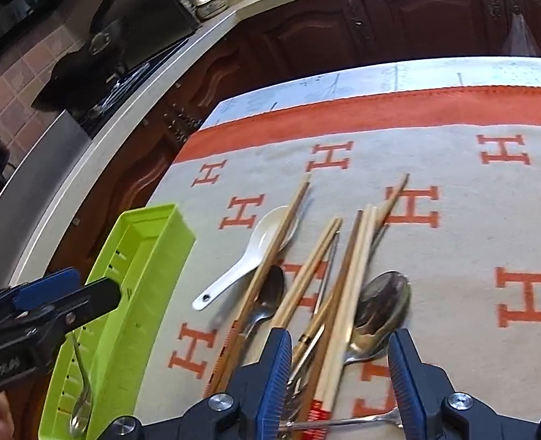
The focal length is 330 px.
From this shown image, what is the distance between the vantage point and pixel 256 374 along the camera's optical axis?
0.090 metres

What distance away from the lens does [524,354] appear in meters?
0.145

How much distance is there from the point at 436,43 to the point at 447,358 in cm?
86.3

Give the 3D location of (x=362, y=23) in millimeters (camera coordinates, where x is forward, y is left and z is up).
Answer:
(767, -218, 542)

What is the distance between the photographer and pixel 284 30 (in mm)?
865

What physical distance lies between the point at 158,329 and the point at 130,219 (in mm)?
157

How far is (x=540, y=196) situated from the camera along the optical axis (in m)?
0.200

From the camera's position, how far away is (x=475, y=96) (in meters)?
0.305

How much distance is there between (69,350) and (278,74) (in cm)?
94.2

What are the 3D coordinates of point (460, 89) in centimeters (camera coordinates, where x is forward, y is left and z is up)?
(32.2, -21.2, 16.1)

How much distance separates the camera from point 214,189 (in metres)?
0.414

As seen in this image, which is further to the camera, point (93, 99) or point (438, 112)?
point (93, 99)

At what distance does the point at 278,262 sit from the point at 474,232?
0.165 m

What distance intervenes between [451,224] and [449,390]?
0.187m

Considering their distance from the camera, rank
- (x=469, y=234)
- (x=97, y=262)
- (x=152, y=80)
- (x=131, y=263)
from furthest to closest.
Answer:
1. (x=152, y=80)
2. (x=131, y=263)
3. (x=97, y=262)
4. (x=469, y=234)

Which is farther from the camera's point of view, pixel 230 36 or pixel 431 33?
pixel 230 36

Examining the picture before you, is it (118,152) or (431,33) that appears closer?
(118,152)

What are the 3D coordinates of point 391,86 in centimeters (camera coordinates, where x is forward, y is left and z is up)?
(39.4, -15.0, 18.0)

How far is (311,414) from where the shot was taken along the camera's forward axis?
180 millimetres

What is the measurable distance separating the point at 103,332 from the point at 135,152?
37.3 cm

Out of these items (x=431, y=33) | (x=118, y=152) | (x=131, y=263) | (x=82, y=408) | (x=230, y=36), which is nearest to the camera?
(x=82, y=408)

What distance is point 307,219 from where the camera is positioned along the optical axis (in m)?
0.303

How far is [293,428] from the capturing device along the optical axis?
0.180 metres
